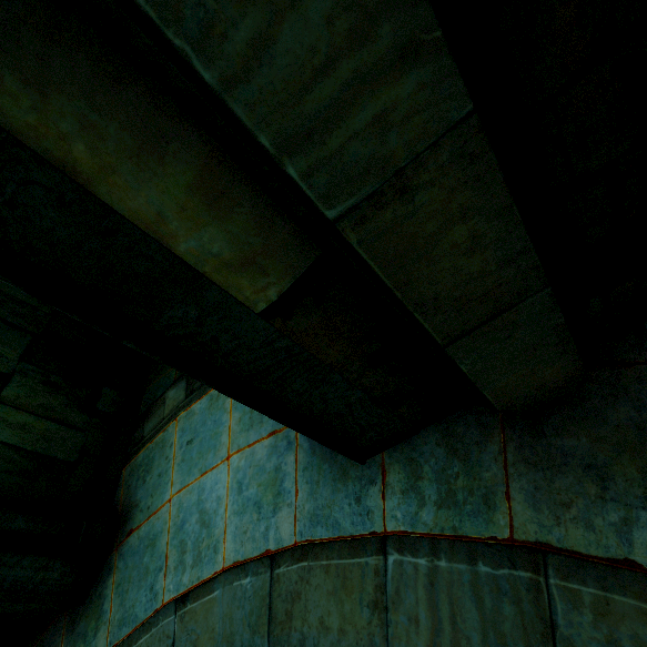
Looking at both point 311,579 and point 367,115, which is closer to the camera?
point 367,115

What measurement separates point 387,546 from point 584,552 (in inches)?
39.3

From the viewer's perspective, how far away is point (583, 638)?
4.97 ft

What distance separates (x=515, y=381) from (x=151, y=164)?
6.13 ft

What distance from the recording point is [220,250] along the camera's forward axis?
129cm

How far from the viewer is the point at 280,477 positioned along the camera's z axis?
2982 mm

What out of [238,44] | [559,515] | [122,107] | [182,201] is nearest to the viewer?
[238,44]

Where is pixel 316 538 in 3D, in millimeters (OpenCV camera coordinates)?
(-45, 1474, 2491)

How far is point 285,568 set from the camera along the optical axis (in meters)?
2.52

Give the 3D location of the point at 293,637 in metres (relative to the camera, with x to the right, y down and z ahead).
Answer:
(-0.18, 1.93, 2.25)

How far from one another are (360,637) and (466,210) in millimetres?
2292

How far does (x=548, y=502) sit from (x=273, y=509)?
193 cm

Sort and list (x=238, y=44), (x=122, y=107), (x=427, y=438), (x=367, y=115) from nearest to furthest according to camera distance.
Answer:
1. (x=238, y=44)
2. (x=367, y=115)
3. (x=122, y=107)
4. (x=427, y=438)

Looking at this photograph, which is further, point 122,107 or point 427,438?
point 427,438

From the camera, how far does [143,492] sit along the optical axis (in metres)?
4.16

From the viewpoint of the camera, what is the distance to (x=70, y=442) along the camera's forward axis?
4.59m

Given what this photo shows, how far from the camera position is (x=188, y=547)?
323cm

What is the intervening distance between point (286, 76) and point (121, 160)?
57cm

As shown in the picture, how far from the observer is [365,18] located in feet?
2.49

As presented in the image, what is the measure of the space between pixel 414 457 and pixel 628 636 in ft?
3.76

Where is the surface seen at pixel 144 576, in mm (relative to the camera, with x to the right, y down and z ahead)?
(-1671, 2362, 3395)

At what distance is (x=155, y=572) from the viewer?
3331 mm

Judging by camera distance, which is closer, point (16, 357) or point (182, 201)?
point (182, 201)
